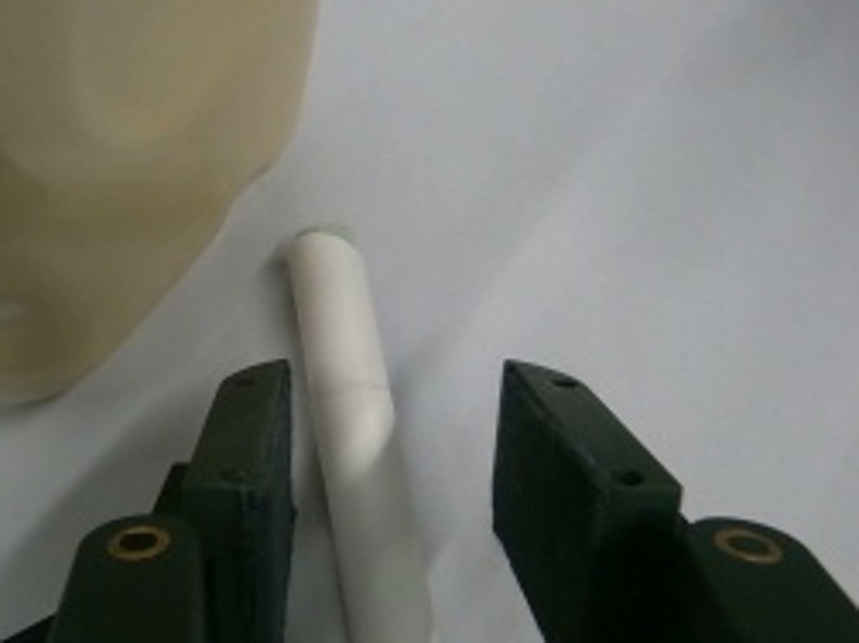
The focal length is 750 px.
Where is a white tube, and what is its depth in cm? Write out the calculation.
Location: (374, 535)
Edge pixels: (333, 517), (407, 504)
Apparent span = √((407 - 333)² + (517 - 504)²) = 75 px
Real span ≈ 1.1 cm
Depth = focal length · real span / apparent span = 750 · 1.1 / 75 = 11.0 cm
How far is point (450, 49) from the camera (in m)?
0.15
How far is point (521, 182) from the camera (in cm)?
14.4
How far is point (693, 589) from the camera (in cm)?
6.6
